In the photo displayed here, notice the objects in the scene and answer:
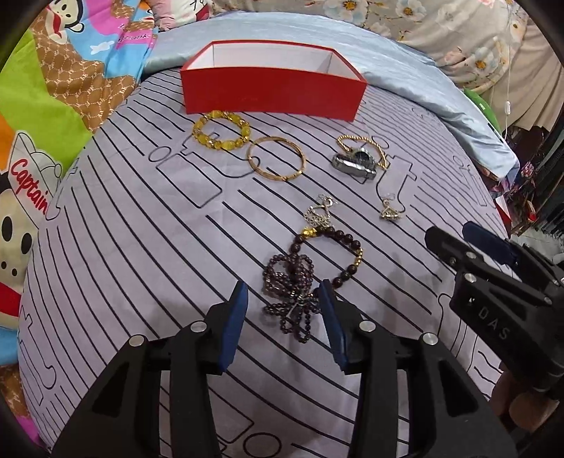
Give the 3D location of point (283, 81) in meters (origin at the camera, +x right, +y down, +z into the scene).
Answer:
(0.002, -0.170, 0.209)

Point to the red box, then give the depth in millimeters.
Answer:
[271,95], 226 millimeters

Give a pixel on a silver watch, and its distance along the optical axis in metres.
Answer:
[354, 166], 0.204 metres

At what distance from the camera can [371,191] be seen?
20.3cm

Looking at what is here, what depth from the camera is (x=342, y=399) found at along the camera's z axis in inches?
4.35

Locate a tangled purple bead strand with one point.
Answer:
(289, 271)

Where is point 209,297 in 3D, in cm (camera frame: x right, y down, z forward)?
(-5.0, 4.7, 13.9)

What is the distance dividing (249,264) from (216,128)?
16.6 cm

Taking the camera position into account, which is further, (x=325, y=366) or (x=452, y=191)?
(x=452, y=191)

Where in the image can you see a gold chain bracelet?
[347, 139]

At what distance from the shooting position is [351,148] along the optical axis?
0.736ft

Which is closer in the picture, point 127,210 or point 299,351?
point 299,351

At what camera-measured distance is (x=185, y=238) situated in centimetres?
15.7

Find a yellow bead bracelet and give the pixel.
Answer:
(243,129)

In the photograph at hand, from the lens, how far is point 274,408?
10.5 centimetres

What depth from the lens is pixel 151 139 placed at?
207mm

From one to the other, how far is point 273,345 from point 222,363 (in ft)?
0.239

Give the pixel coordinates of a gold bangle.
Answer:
[275,176]

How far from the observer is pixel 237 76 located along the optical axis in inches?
7.79

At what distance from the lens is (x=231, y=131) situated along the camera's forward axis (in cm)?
22.3

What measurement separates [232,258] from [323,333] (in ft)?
0.278

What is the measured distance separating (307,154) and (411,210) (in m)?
0.126
